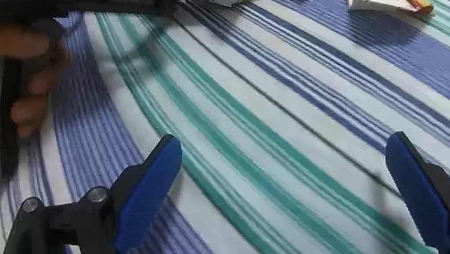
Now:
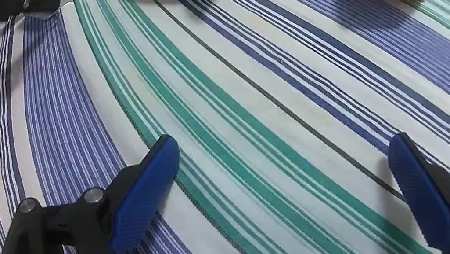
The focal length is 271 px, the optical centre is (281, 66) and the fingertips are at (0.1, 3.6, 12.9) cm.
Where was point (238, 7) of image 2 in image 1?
[258, 28]
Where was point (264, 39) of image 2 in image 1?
[283, 59]
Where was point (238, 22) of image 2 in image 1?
[258, 43]
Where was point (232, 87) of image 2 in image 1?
[254, 104]
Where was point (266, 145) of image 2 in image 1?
[286, 158]
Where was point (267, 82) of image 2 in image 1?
[286, 99]
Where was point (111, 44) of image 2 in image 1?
[138, 66]
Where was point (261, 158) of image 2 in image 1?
[281, 169]
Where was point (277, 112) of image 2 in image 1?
[296, 127]
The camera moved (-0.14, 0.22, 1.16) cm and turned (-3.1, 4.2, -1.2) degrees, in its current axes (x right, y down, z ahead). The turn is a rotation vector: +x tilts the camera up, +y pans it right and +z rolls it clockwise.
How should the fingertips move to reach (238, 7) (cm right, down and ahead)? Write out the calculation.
Same point in image 1: (258, 28)
Lens distortion: small
Corrected for the turn = (258, 28) rotated by (3.1, -4.2, 1.2) degrees = (238, 12)
Shift in y = 12 - 7 = 5 px, too small to triangulate
Estimated depth ~ 18.8 cm
Right of the camera ~ -3.1 cm
Down from the camera ~ -4.2 cm
From the fingertips = (right, down, depth) - fingertips = (-3.1, -4.2, 18.8) - (0.1, 3.6, 12.9) = (-3.2, -7.8, 5.9) cm
Between the fingers? no
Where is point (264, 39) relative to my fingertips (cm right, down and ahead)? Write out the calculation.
Same point in image 1: (283, 59)
Lens distortion: small
Corrected for the turn = (283, 59) rotated by (3.1, -4.2, 1.2) degrees = (263, 44)
Shift in y = 44 - 39 = 5 px, too small to triangulate
Estimated depth ~ 16.7 cm
Right of the camera = (x - centre x) * depth / focal length = (264 - 281) * 16.7 / 271 = -1.0 cm
Down from the camera = (y - centre y) * depth / focal length = (39 - 66) * 16.7 / 271 = -1.7 cm
From the fingertips = (right, down, depth) - fingertips = (-1.0, -1.7, 16.7) - (0.1, 3.6, 12.9) = (-1.1, -5.3, 3.8) cm
Between the fingers? no
